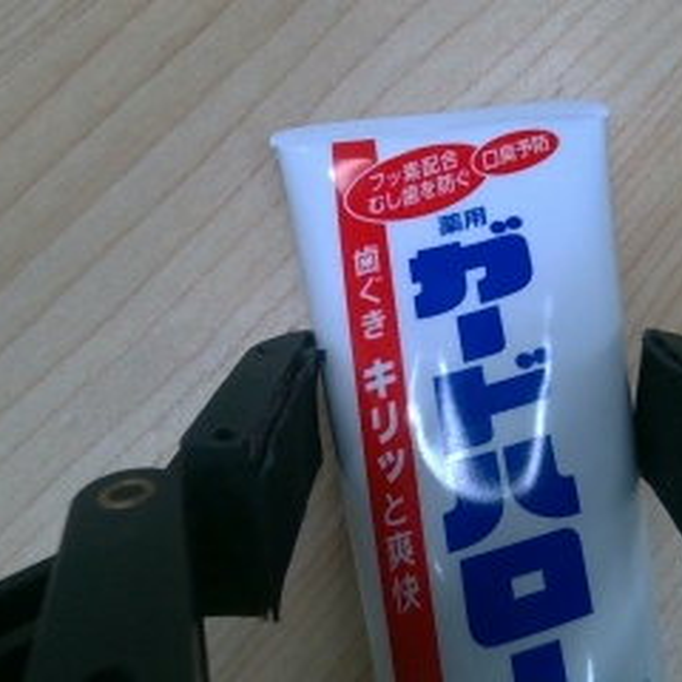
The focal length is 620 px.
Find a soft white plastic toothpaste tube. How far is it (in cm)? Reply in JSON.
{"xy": [450, 206], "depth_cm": 10.3}
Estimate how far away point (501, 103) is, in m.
0.120
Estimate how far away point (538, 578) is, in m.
0.089
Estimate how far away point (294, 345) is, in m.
0.088
